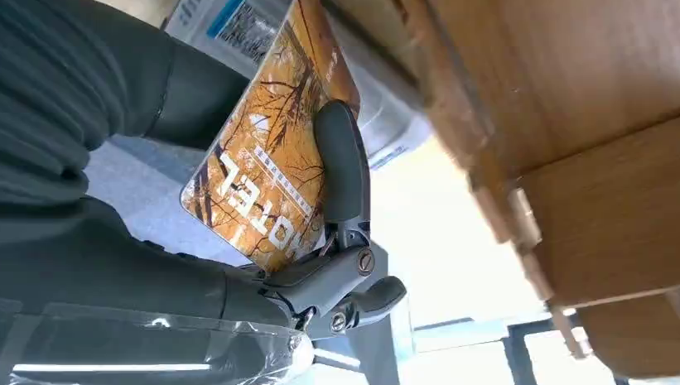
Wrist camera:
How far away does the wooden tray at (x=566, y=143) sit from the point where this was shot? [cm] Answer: 12.7 cm
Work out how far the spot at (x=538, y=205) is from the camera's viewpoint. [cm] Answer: 12.5 cm
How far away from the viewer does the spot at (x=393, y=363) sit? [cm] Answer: 115.7 cm
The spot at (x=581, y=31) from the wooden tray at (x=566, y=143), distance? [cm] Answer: 3.8 cm
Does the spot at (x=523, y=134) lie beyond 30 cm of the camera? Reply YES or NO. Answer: NO
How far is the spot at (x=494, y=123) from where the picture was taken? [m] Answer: 0.130 m
